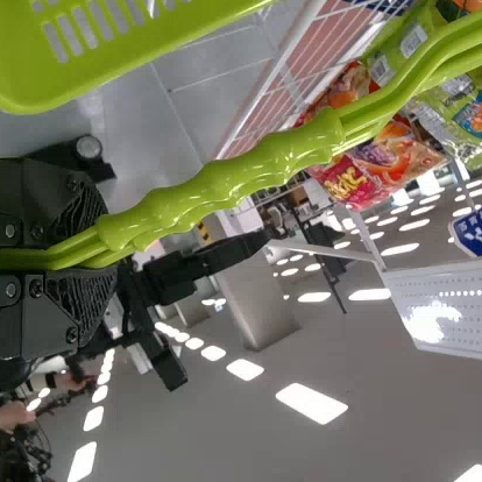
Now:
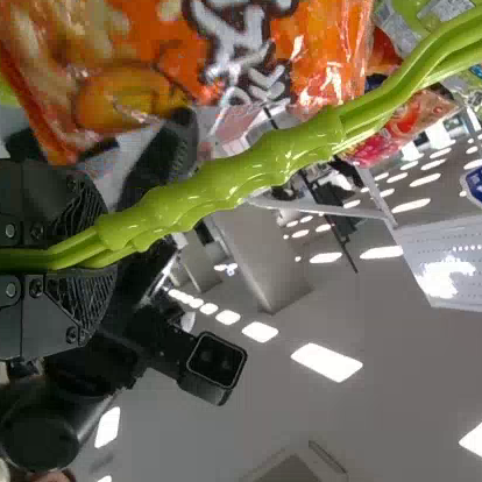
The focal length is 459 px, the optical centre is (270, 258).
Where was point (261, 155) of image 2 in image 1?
moved
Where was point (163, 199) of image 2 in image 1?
moved
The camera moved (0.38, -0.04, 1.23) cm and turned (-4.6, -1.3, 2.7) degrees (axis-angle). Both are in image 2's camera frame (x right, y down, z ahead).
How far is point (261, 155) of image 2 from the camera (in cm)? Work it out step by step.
In image 1: it moved, so can't triangulate
Depth by eye ≈ 14.8 cm
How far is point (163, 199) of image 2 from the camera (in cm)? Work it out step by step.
In image 1: it moved, so can't triangulate
Depth by eye ≈ 15.2 cm
